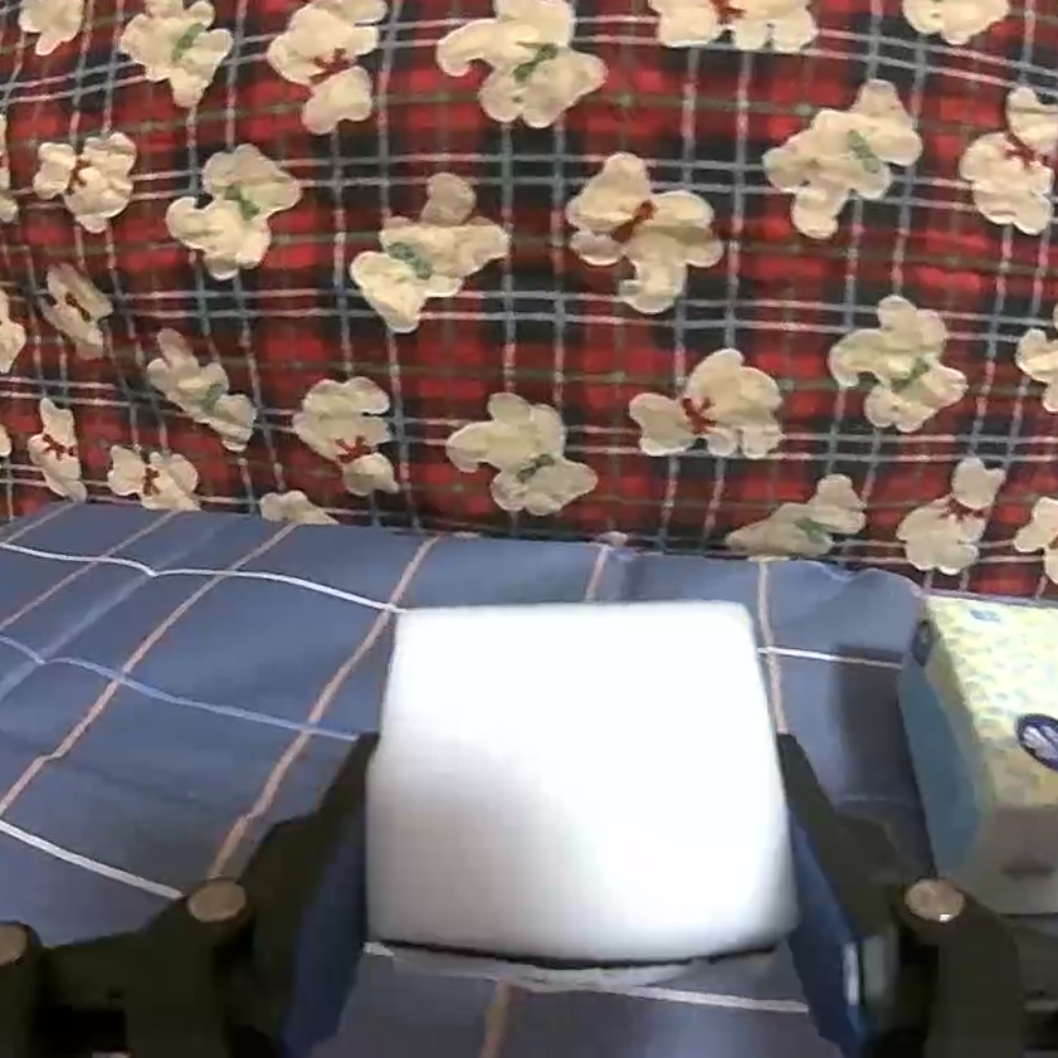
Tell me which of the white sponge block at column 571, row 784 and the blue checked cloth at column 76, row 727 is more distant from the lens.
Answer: blue checked cloth
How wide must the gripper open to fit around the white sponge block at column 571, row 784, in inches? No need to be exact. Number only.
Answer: 2
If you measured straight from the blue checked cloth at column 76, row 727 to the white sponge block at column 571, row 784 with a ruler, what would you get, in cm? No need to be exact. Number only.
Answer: 24
